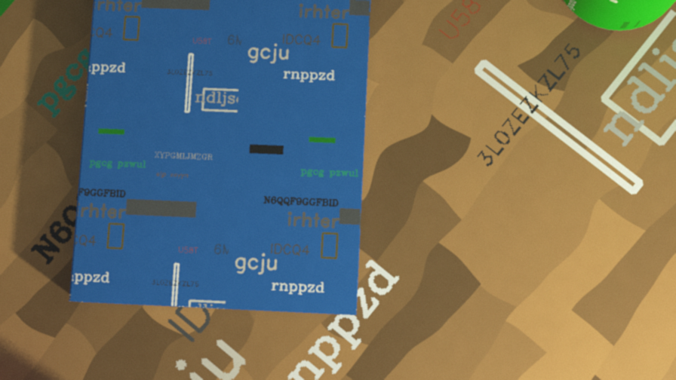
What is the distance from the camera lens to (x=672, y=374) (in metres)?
0.51

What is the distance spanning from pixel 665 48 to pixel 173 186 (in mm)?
260

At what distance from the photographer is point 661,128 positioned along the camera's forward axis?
1.735 feet

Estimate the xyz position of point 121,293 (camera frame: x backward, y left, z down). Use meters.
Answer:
(-0.508, 0.106, 0.051)

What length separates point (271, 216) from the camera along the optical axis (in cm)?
51.0

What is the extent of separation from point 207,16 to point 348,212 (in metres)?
0.12

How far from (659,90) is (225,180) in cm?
22.5

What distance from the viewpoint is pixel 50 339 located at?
0.53 metres

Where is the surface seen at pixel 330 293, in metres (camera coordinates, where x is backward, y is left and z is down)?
(-0.504, 0.003, 0.050)

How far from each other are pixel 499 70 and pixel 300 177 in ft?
0.39

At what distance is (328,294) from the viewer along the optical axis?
0.50 meters

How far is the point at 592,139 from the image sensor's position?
1.737ft

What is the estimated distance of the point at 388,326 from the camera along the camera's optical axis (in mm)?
521

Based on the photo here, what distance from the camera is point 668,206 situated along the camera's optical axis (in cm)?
52.3

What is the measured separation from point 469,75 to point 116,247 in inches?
7.83

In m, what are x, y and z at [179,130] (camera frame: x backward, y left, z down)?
(-0.518, 0.079, -0.030)

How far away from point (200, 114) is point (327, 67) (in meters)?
0.07

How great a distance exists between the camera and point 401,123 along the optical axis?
0.53 meters
